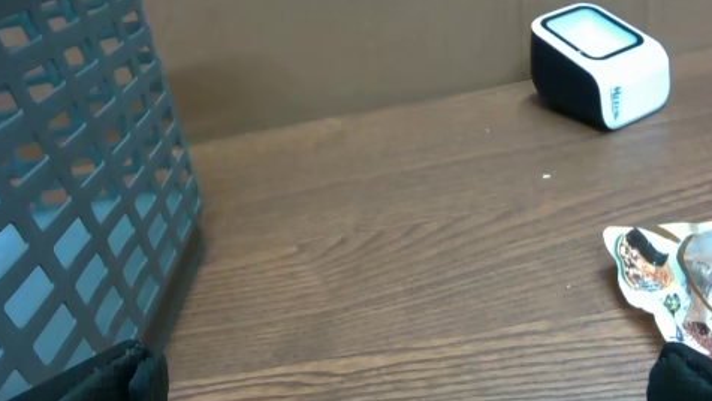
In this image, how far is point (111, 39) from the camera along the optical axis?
1.031ft

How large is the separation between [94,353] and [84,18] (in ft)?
0.584

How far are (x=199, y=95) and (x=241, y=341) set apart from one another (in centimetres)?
38.1

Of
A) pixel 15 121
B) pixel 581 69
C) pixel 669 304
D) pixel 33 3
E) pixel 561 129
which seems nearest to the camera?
pixel 15 121

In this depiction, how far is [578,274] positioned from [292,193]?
0.272 meters

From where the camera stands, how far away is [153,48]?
35.3 cm

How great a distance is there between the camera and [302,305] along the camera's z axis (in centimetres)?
34.4

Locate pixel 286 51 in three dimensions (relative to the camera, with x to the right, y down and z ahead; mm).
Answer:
(-81, -176, 580)

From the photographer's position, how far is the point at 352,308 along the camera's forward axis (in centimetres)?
33.0

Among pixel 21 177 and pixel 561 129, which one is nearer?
pixel 21 177

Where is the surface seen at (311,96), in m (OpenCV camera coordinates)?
(-0.053, -0.129, 0.608)

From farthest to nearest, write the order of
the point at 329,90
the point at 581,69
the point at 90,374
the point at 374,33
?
the point at 329,90
the point at 374,33
the point at 581,69
the point at 90,374

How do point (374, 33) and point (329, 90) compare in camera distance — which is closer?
point (374, 33)

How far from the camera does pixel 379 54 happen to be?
1.890 feet

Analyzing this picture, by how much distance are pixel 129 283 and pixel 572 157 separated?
0.360 m

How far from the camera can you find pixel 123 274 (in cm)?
28.0

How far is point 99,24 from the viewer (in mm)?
289

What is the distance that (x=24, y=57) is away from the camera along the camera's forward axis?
0.226m

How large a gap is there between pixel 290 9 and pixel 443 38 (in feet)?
0.584

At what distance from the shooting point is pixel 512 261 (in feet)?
1.094

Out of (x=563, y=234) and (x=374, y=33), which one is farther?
(x=374, y=33)

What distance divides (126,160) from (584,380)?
28.7 centimetres

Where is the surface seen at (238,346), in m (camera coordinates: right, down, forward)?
(-0.076, 0.096, 0.325)
